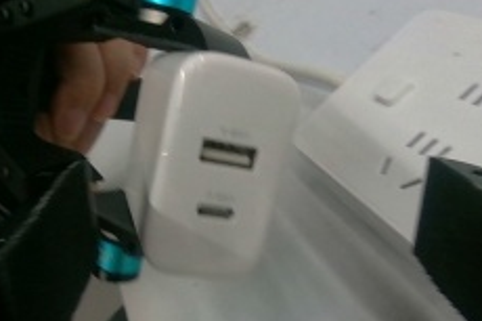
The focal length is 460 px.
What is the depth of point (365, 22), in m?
0.27
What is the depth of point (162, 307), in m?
0.25
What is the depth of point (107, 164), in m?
0.38
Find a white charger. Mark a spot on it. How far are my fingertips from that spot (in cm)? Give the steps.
Where the fingertips would meet: at (255, 238), depth ≈ 11.2 cm
White charger: at (218, 103), depth ≈ 10.3 cm
Forward = object depth - fingertip depth = 10.3 - 11.2 = -0.9 cm
Right of the fingertips ≈ -0.9 cm
Down from the fingertips ≈ -3.1 cm
Total distance = sqrt(forward^2 + right^2 + down^2) = sqrt((-0.9)^2 + (-0.9)^2 + (-3.1)^2) = 3.4 cm
